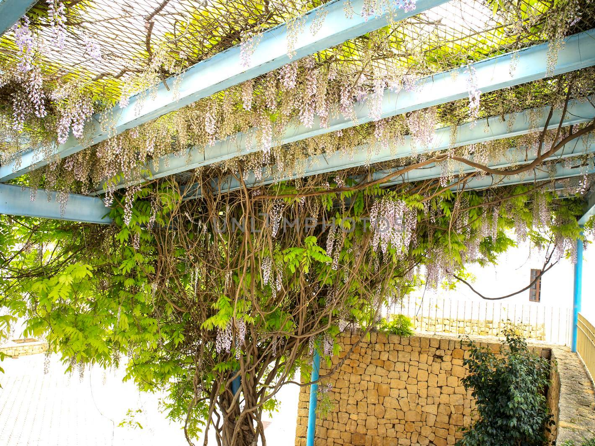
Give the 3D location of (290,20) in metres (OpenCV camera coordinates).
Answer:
(-0.02, -0.75, 1.76)

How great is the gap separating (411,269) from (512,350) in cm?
136

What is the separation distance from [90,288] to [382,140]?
282 cm

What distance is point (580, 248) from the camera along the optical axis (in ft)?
19.4

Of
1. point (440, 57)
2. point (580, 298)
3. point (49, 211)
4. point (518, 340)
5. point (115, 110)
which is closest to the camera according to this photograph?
point (440, 57)

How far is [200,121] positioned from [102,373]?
10.4 metres

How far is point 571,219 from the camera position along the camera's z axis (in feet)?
17.1

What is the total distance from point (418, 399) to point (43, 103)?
6.18 meters

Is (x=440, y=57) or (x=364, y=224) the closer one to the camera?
(x=440, y=57)

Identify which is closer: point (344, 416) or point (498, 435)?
point (498, 435)

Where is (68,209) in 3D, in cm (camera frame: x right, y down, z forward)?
(-181, -11, 378)

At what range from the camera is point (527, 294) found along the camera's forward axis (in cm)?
1160

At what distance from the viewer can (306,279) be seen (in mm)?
5269

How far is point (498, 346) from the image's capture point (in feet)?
21.5

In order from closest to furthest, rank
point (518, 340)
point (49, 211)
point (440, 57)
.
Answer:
point (440, 57) < point (49, 211) < point (518, 340)

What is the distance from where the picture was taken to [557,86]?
2.61 meters

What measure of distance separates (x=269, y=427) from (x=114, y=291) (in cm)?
558

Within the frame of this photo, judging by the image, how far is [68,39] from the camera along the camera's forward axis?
6.78 feet

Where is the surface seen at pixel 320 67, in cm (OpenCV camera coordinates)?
(12, -83, 251)

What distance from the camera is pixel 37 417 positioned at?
858cm

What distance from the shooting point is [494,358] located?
5036 mm

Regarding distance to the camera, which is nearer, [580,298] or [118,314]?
[118,314]

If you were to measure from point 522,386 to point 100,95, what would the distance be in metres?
4.39
